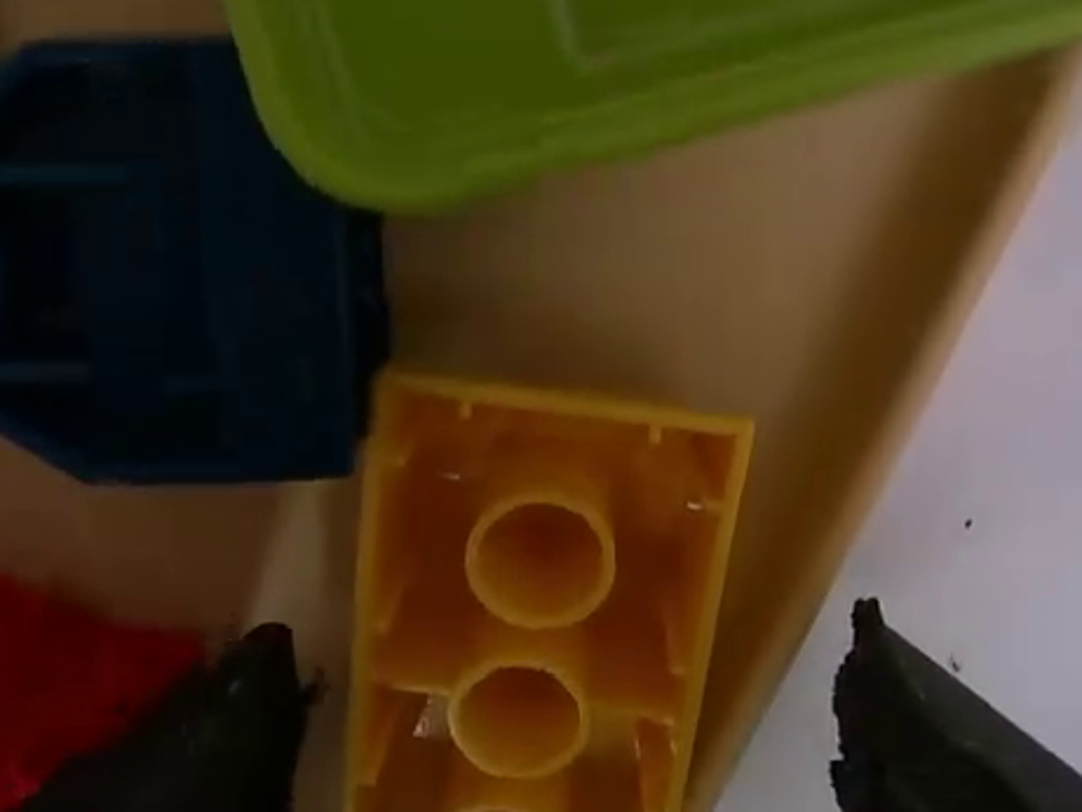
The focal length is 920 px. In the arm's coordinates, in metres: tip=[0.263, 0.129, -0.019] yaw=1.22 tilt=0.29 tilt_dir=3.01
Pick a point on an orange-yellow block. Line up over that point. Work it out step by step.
Orange-yellow block: pixel (545, 585)
Spot straight below the gripper: (564, 679)
Error right in the picture ≈ 0.000 m
Error up in the picture ≈ 0.016 m
Picture right, in the arm's axes = (cos(yaw), sin(yaw)) = (cos(1.22), sin(1.22)) = (0.344, 0.939)
Picture up, in the arm's axes = (-sin(yaw), cos(yaw)) = (-0.939, 0.344)
Move = error right × picture right + error up × picture up = 0.000 × (0.344, 0.939) + 0.016 × (-0.939, 0.344) = (-0.015, 0.006) m
Goal = tip + move = (0.263, 0.129) + (-0.015, 0.006) = (0.248, 0.135) m
Distance to move = √((-0.015)² + 0.006²) = 0.016 m
Lined up already (within 0.02 m)? 0.016 < 0.02, so yes
